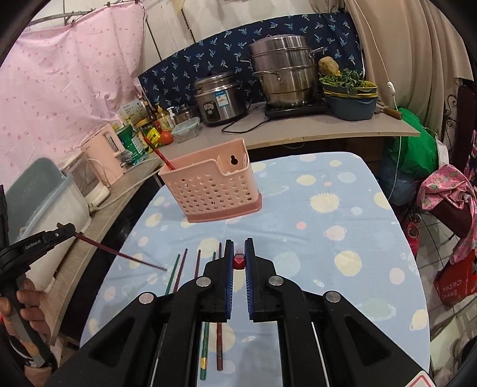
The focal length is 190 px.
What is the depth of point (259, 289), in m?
0.070
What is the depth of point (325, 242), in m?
0.284
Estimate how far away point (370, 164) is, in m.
0.682
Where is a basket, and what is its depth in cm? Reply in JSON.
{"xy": [212, 184], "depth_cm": 36.4}
